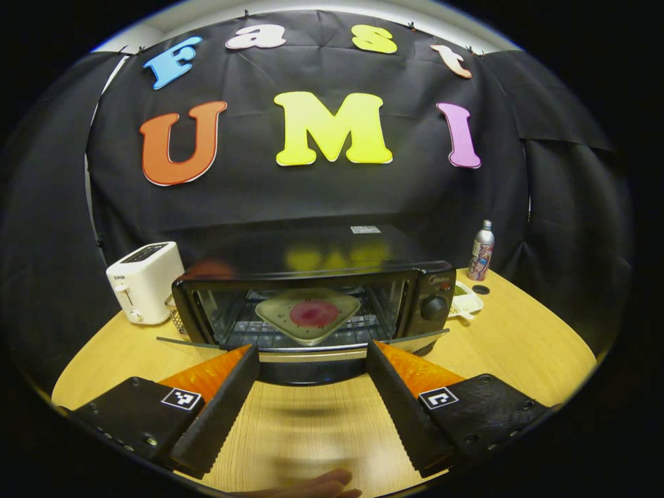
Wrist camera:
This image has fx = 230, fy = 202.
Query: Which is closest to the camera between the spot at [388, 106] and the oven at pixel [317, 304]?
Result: That would be the oven at pixel [317, 304].
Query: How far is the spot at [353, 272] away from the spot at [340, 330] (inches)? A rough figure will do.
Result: Roughly 6 in.
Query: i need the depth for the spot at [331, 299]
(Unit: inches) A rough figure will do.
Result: It's roughly 14 in from the lens.
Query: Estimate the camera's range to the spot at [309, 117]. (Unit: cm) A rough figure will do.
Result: 48 cm or so.
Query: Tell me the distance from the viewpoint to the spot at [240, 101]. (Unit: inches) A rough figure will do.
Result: Looks like 17 in.
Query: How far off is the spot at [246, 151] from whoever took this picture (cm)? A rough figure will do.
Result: Maybe 47 cm.
